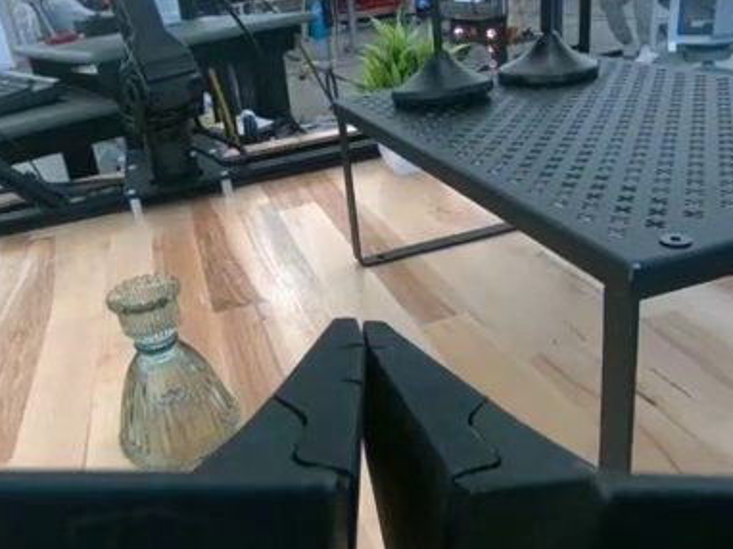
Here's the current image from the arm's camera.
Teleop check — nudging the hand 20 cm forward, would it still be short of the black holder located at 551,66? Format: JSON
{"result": true}

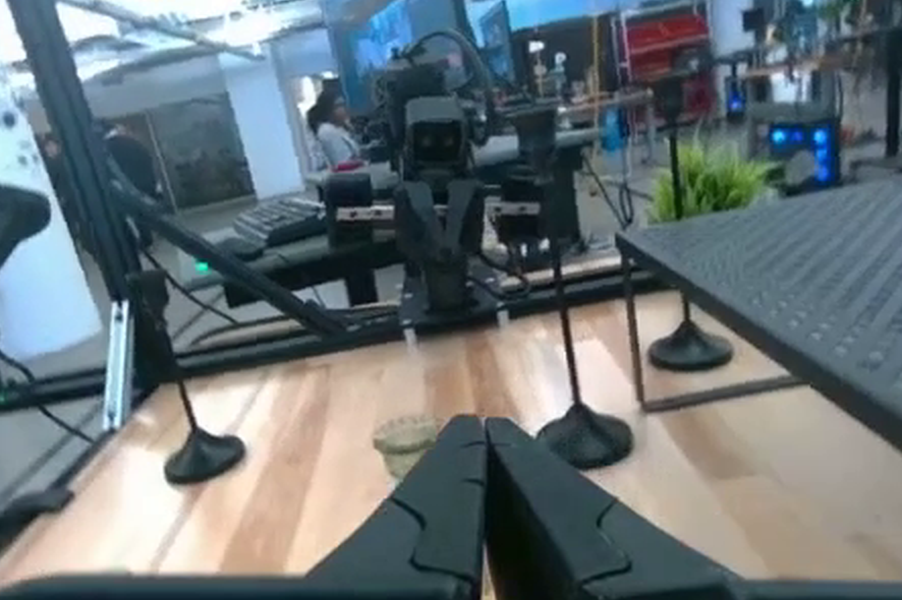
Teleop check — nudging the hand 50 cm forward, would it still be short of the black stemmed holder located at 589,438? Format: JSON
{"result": false}

